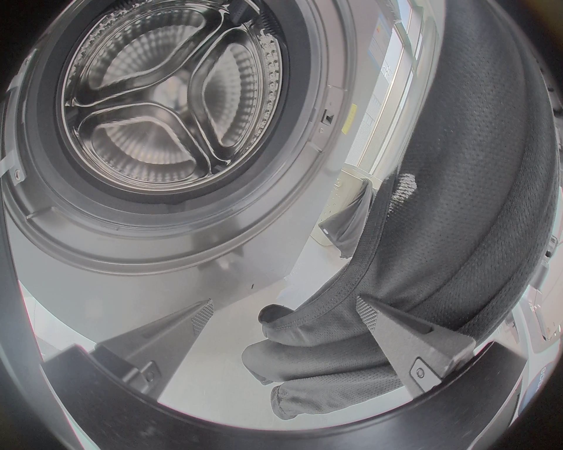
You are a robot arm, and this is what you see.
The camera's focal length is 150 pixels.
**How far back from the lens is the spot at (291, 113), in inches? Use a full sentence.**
In camera coordinates, the spot at (291, 113) has a depth of 7.2 inches.

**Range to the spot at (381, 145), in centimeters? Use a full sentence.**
The spot at (381, 145) appears at a camera distance of 152.1 centimeters.

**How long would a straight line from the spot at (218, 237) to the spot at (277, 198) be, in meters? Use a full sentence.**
From the spot at (218, 237) to the spot at (277, 198) it is 0.110 meters.

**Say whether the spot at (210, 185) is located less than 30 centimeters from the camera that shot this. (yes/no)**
yes

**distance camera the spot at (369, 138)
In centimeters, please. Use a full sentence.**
The estimated depth of the spot at (369, 138) from the camera is 153.0 centimeters.

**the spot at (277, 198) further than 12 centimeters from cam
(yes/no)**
yes

